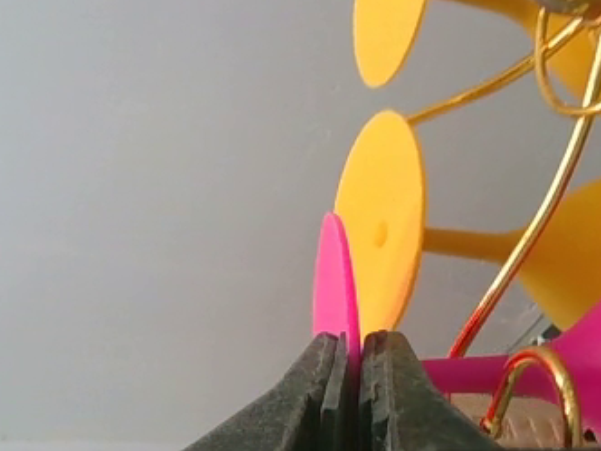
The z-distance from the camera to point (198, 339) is 0.766 m.
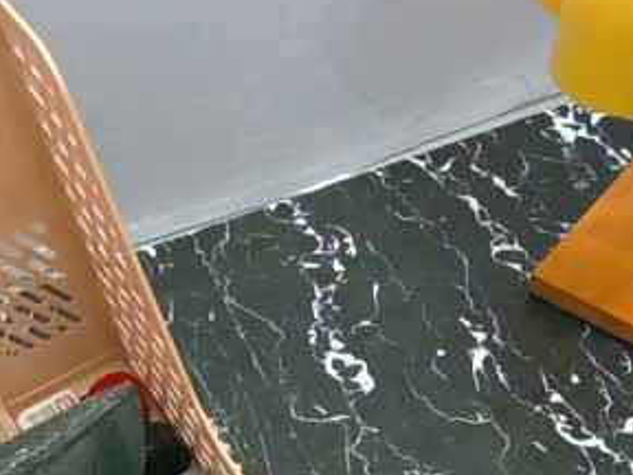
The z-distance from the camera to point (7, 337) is 0.522 m.
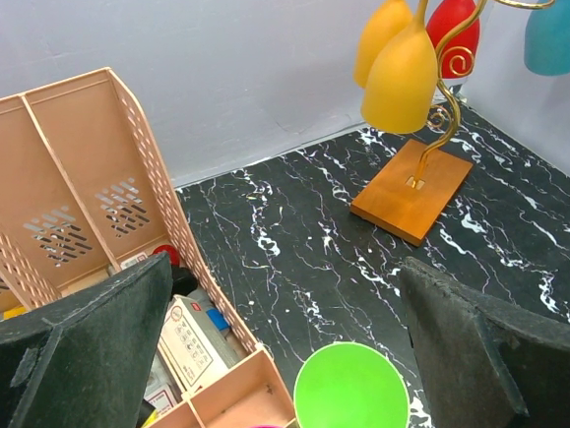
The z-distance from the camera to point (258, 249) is 0.571 m.
